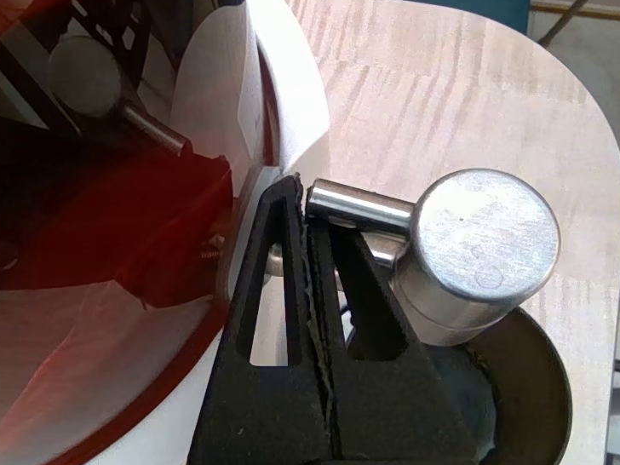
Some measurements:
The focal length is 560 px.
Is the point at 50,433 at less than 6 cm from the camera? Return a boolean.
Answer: False
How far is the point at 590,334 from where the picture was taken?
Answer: 34.8 cm.
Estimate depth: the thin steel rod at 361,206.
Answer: 10.3 cm.
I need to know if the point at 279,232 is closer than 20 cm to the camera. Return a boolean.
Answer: True
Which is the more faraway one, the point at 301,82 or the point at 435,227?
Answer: The point at 301,82.
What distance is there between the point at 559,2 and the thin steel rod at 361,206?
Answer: 142.6 cm.
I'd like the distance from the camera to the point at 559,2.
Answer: 131.4 cm.
